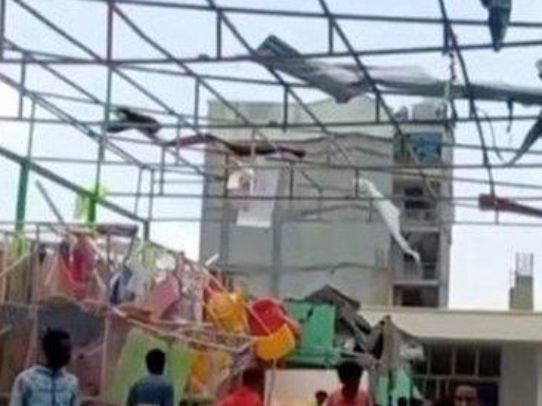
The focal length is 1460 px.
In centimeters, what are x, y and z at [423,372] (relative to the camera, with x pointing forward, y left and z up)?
(3880, -404, -451)

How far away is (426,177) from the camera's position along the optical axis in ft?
53.8

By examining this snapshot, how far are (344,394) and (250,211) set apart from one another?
27.9 ft

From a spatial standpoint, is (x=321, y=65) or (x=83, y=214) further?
(x=83, y=214)

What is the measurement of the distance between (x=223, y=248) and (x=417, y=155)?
22.8 feet

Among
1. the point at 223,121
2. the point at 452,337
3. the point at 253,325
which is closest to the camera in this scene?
the point at 223,121

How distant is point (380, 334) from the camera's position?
932 inches

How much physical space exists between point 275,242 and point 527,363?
15402 mm

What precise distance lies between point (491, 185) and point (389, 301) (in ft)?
80.5

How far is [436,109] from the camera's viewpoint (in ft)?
47.7

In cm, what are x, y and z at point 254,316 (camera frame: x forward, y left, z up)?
(1879, 21, -146)

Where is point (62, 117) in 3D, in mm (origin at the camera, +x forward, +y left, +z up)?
(15351, 2164, 892)

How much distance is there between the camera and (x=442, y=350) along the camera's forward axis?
3967cm

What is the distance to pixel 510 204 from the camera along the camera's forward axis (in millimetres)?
16938

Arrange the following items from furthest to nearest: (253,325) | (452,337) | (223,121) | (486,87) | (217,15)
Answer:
(452,337) → (253,325) → (223,121) → (486,87) → (217,15)

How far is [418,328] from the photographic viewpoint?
121 ft

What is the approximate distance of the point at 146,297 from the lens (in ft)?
53.9

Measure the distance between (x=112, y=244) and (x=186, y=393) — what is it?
7.64 feet

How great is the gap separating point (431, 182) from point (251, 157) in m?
2.34

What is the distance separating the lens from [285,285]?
3576 centimetres

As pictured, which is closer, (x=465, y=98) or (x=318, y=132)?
(x=465, y=98)

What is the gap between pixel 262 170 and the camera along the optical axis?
721 inches

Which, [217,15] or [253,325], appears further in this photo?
[253,325]
